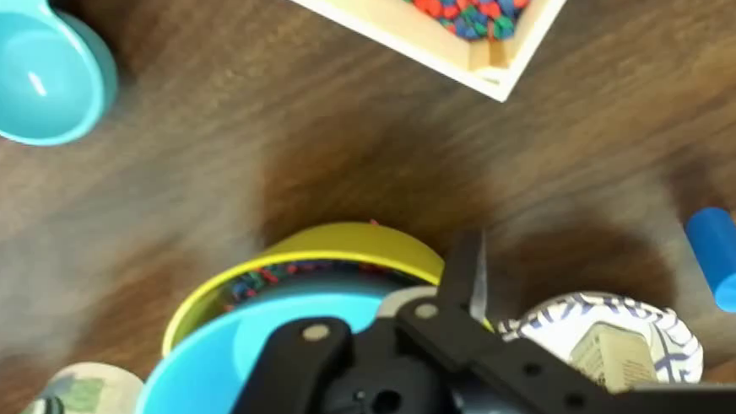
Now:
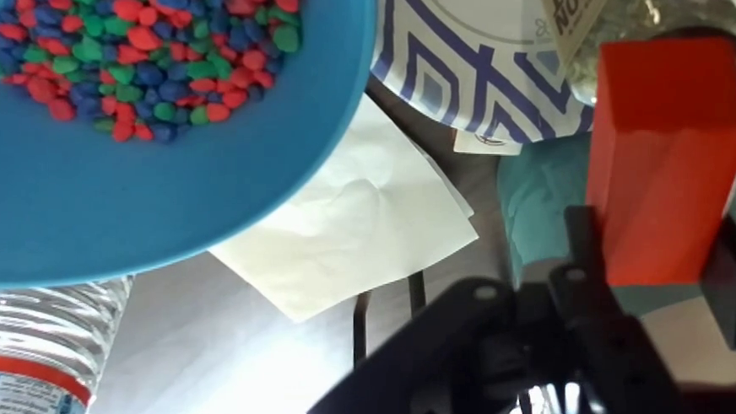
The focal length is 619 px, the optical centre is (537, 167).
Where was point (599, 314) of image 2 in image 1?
on the gripper
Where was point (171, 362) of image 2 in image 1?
out of view
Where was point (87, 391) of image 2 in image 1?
out of view
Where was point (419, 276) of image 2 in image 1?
out of view
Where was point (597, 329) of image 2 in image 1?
on the gripper
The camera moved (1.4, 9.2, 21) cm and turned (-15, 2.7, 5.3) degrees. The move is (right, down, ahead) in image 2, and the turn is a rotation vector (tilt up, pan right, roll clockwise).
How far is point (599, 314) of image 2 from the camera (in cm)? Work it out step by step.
In image 1: it moves with the camera, so can't triangulate
Estimated depth ≈ 10.7 cm
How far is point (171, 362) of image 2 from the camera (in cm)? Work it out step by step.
In image 1: out of view, so can't triangulate
Estimated depth ≈ 41.6 cm
